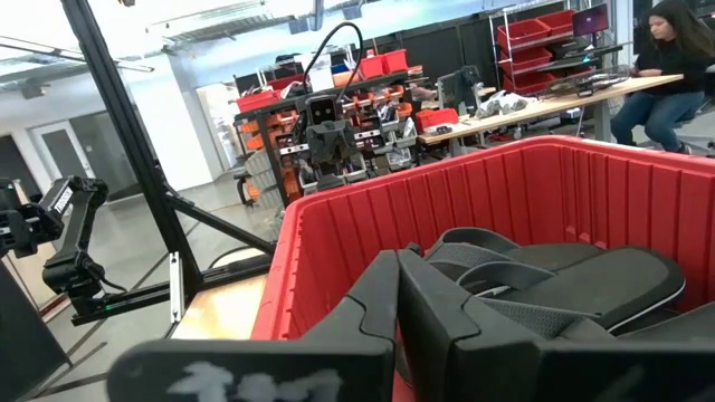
What's nearer the camera in this picture, the desk at pixel column 581, row 99 or the surface at column 64, row 80? Tell me briefly.
Answer: The closer one is the desk at pixel column 581, row 99.
What's nearer the camera in this picture, the surface at column 583, row 225 or the surface at column 46, row 369? Tell me briefly.
Answer: The closer one is the surface at column 583, row 225.
What's nearer the camera in this picture, the surface at column 66, row 113 or the surface at column 580, row 322? Tell me briefly.
Answer: The closer one is the surface at column 580, row 322.
